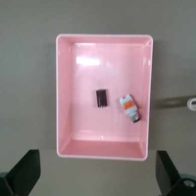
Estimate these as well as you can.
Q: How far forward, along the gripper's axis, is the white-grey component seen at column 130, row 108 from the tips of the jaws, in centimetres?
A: 41.5cm forward.
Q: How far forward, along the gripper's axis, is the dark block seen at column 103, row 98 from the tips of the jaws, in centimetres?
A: 42.9cm forward.
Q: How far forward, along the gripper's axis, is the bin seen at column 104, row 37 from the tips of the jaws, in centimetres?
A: 35.4cm forward.
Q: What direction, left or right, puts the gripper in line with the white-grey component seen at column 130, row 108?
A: Right!
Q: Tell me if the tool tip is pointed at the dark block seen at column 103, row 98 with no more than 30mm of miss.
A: yes
